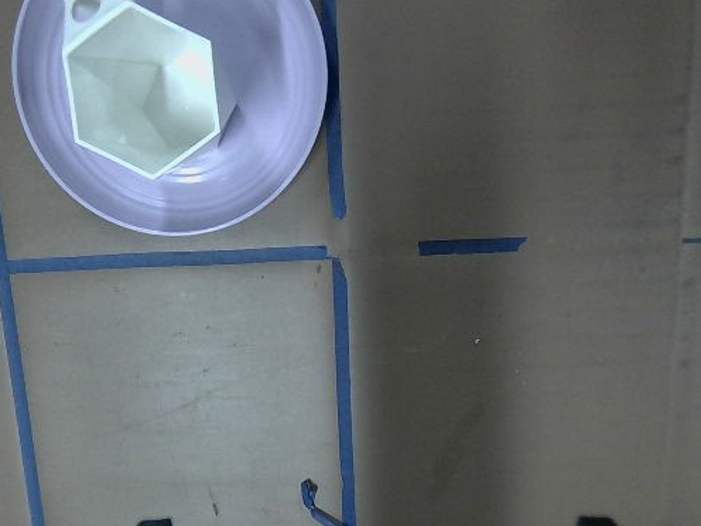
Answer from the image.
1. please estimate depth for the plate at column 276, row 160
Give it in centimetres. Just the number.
43.6
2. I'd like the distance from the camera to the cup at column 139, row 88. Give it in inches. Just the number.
16.9
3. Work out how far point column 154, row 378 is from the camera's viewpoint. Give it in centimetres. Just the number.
47.5
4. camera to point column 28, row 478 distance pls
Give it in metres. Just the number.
0.488
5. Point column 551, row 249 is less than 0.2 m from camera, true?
No
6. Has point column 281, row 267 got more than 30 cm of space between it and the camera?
Yes
